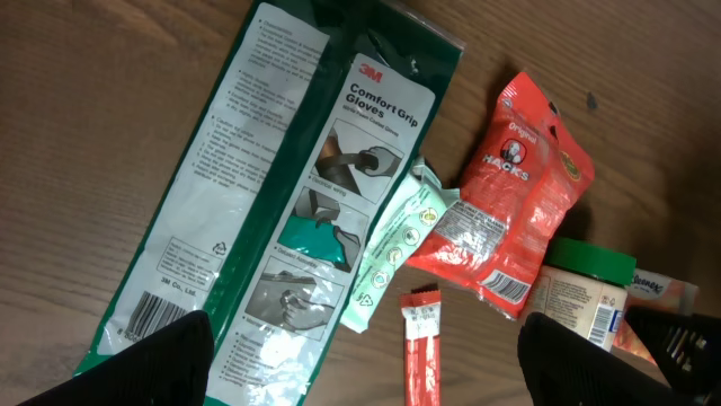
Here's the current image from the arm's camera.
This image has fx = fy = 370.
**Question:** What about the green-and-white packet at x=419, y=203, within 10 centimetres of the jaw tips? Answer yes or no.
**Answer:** no

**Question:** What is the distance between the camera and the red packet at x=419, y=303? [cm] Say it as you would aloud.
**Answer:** twenty-eight centimetres

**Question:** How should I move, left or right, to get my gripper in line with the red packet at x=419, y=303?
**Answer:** right

